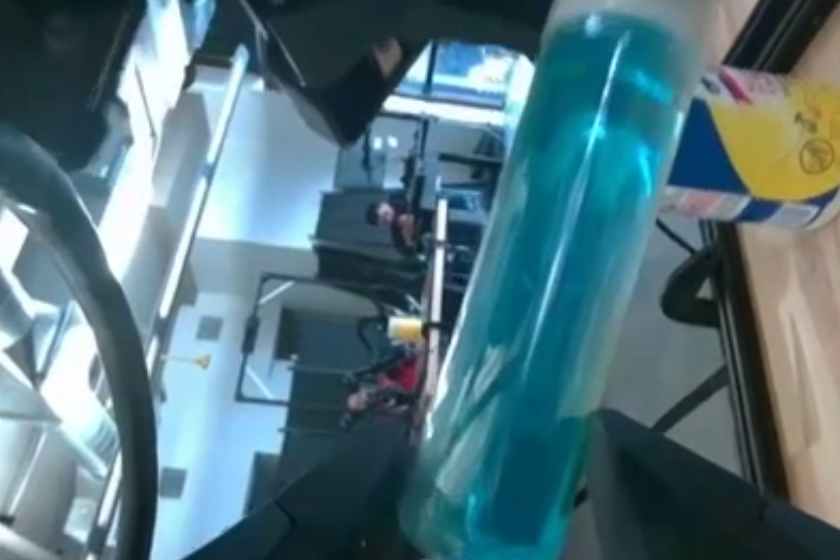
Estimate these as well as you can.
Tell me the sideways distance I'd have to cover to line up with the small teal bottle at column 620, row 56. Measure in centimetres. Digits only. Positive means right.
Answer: 1.1
